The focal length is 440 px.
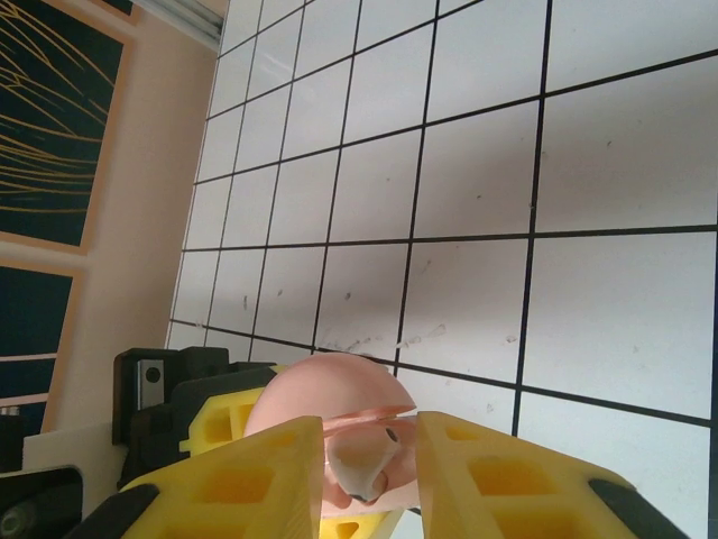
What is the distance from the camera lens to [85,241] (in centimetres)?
61.6

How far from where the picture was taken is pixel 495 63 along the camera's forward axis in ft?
1.110

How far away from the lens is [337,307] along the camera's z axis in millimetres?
408

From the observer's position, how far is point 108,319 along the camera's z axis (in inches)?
25.02

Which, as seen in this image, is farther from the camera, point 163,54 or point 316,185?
point 163,54

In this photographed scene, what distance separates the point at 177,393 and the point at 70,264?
56.8 centimetres

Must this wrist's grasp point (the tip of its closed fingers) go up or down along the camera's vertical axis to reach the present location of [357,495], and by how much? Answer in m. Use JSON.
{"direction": "down", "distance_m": 0.018}

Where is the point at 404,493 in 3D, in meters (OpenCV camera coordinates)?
(0.011, 0.052, 0.105)

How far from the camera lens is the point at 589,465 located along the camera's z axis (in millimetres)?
67

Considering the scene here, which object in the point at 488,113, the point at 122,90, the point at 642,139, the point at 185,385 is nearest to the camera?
the point at 185,385

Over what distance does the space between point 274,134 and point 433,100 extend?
22.8 cm

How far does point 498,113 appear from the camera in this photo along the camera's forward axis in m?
0.329

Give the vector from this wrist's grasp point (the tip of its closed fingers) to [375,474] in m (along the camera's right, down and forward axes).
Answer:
(0.002, 0.011, 0.007)

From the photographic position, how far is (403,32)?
1.354ft

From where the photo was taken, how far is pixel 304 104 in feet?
1.633

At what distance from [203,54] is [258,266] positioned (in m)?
0.455

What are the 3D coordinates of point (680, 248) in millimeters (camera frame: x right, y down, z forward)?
(175, -14, 239)

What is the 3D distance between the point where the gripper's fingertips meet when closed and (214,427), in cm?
6.9

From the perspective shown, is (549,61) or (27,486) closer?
(27,486)

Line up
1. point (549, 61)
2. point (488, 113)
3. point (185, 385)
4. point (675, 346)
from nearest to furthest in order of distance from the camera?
1. point (185, 385)
2. point (675, 346)
3. point (549, 61)
4. point (488, 113)

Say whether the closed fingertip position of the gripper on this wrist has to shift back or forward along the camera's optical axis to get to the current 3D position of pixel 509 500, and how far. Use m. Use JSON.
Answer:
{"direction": "back", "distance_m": 0.035}

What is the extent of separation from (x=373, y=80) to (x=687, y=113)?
268mm

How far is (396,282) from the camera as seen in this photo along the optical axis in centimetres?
36.6

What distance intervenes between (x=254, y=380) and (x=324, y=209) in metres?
0.318

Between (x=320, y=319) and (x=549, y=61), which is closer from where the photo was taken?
(x=549, y=61)

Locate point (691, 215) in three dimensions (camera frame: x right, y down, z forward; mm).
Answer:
(181, -32, 238)

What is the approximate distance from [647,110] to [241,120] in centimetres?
47.6
